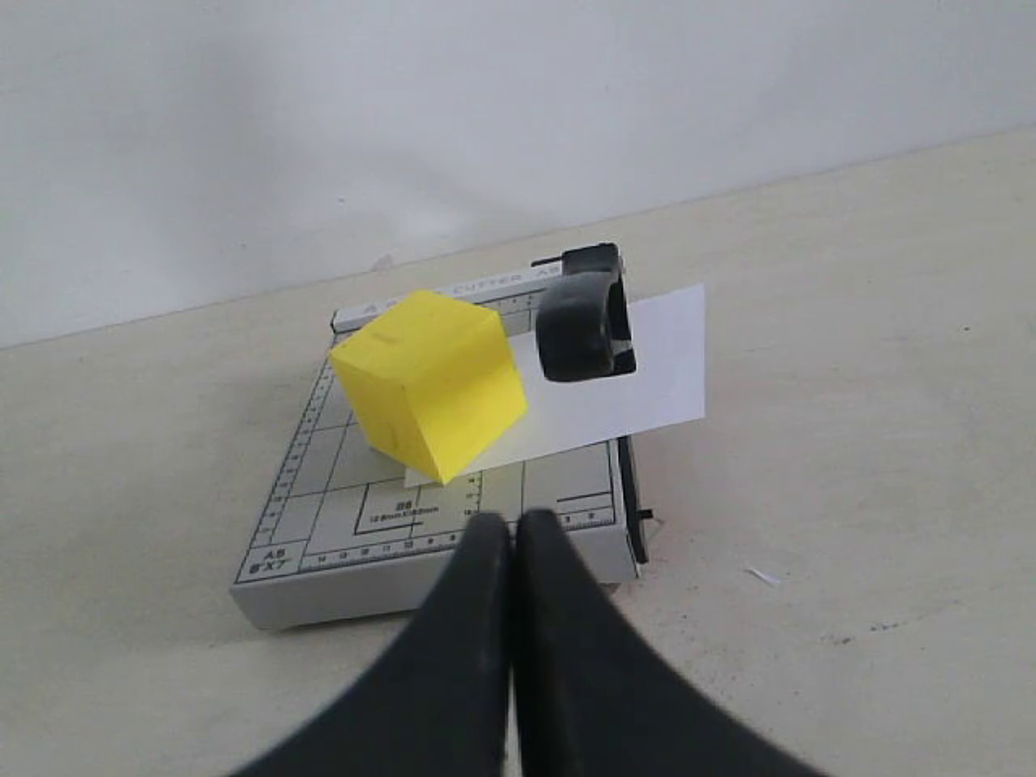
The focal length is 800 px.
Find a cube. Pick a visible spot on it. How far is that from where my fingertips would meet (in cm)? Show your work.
Where the fingertips would meet: pixel (511, 565), depth: about 12.0 cm
Cube: pixel (429, 379), depth: about 35.0 cm
Forward = object depth - fingertip depth = 35.0 - 12.0 = 23.0 cm
Right of the fingertips: about -3.7 cm
Down from the fingertips: about -2.1 cm
Distance = sqrt(forward^2 + right^2 + down^2) = sqrt(23.0^2 + (-3.7)^2 + (-2.1)^2) = 23.4 cm
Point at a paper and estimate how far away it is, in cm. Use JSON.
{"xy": [570, 416], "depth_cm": 38.8}
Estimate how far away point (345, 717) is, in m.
0.067
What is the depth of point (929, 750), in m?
0.262
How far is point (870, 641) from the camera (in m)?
0.299
